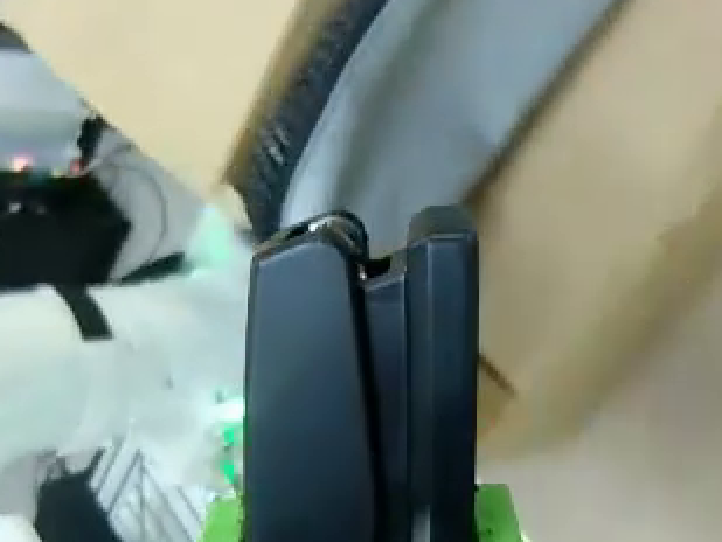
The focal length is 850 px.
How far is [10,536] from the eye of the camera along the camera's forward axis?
2.731 feet

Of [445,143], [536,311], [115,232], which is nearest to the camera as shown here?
[445,143]

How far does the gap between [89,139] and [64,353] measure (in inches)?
71.13

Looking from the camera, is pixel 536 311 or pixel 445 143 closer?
pixel 445 143

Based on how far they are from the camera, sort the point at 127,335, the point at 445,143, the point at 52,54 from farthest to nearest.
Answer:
1. the point at 127,335
2. the point at 52,54
3. the point at 445,143

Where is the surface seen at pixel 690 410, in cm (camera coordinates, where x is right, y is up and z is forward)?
(13.9, -5.6, 33.6)

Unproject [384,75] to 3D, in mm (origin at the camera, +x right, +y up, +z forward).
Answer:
(9, 73, 315)

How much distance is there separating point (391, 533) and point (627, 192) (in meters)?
0.267

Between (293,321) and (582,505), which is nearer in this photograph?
(293,321)

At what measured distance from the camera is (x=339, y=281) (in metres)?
0.117

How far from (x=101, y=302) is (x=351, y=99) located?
0.322 m

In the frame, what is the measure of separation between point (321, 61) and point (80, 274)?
191.6 cm

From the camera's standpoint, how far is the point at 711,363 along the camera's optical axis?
0.330 metres

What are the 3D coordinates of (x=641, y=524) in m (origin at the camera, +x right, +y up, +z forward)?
(0.125, -0.110, 0.351)

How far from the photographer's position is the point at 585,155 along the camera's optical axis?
1.204 feet

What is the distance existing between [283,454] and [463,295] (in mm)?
34

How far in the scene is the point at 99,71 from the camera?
42.3 cm

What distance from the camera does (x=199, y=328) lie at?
1.981ft

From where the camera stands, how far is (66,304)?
21.48 inches

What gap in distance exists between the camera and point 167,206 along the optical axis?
6.370ft

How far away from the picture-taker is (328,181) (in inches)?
12.78

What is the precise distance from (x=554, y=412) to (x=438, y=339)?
0.763ft

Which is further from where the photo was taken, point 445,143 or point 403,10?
point 445,143
